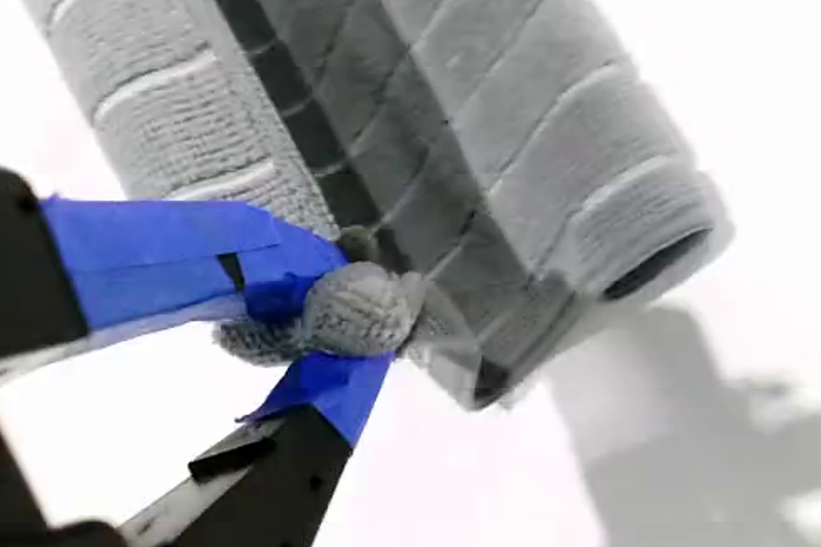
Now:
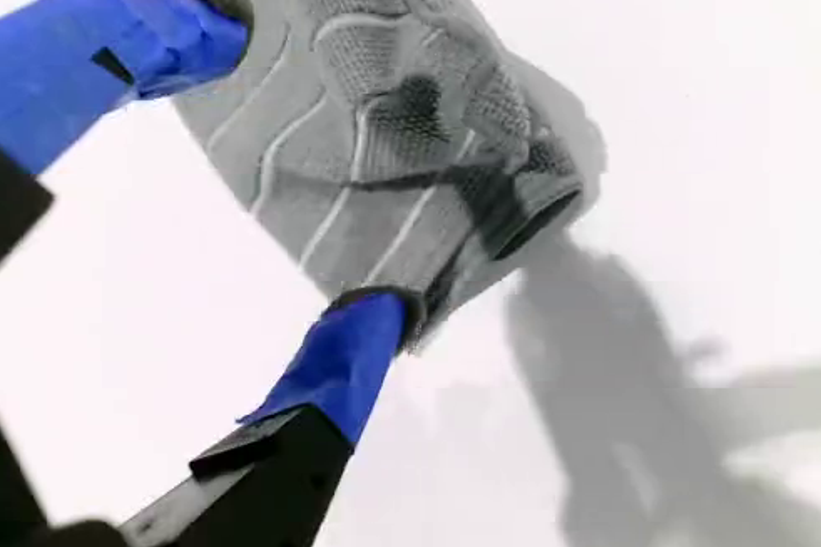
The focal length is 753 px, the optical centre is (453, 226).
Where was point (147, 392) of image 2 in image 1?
[230, 417]
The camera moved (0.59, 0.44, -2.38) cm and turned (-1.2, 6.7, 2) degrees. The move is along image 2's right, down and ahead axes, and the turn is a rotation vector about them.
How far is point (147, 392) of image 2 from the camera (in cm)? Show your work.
Same point in image 1: (230, 417)
Lens distortion: small
With the camera's turn undone = (230, 417) rotated by (1.2, -6.7, -2) degrees = (139, 418)
Disparity in y = 418 − 392 = 26 px
Pixels from centre = 418 − 226 = 192 px
Depth = (focal length × move down − pixels from centre × move ahead) / disparity = (753 × 0.44 − 192 × (-2.38)) / 26 = (331.32 − (-456.96)) / 26 = 788.28 / 26 = 30.3 cm
